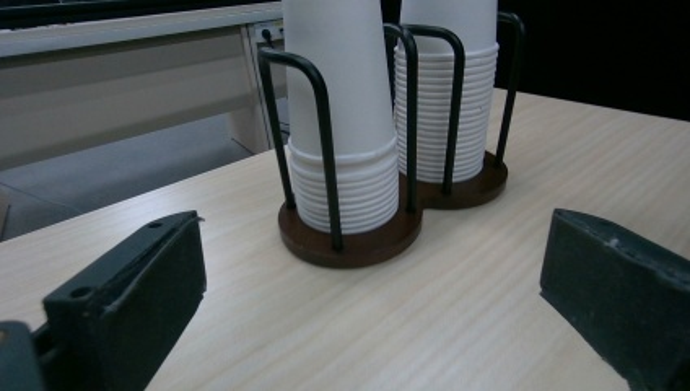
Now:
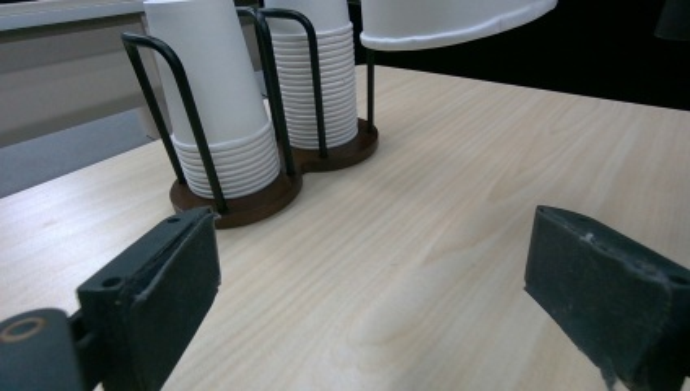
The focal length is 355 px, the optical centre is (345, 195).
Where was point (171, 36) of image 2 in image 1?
[313, 52]
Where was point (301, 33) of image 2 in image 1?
[445, 53]
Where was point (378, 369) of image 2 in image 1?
out of view
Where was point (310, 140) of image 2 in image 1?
[433, 173]
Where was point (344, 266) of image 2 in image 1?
[489, 344]
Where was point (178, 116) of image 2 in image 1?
[303, 139]
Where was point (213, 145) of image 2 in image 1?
[340, 176]
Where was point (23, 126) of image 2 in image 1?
[134, 123]
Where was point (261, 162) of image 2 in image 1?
[384, 196]
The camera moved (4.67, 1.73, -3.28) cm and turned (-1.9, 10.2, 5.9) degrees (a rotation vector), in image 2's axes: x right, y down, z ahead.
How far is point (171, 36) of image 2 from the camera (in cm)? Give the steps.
Match in image 1: (313, 52)
Lens distortion: small
Without the rotation = (313, 52) rotated by (1.9, -10.2, -5.9) degrees = (231, 40)
Parallax in x = 231 - 171 = 60 px
Pixels from centre = 231 - 345 = -114 px
Depth = (focal length * move right - pixels from centre * move ahead) / parallax = (355 * 4.67 - (-114) * (-3.28)) / 60 = (1657.85 - 373.92) / 60 = 1283.93 / 60 = 21.4 cm
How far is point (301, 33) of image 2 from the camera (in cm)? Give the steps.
Match in image 1: (445, 53)
Lens distortion: small
Without the rotation = (445, 53) rotated by (1.9, -10.2, -5.9) degrees = (365, 37)
Parallax in x = 365 - 301 = 64 px
Pixels from centre = 365 - 345 = 20 px
Depth = (focal length * move right - pixels from centre * move ahead) / parallax = (355 * 4.67 - 20 * (-3.28)) / 64 = (1657.85 - (-65.6)) / 64 = 1723.45 / 64 = 26.9 cm
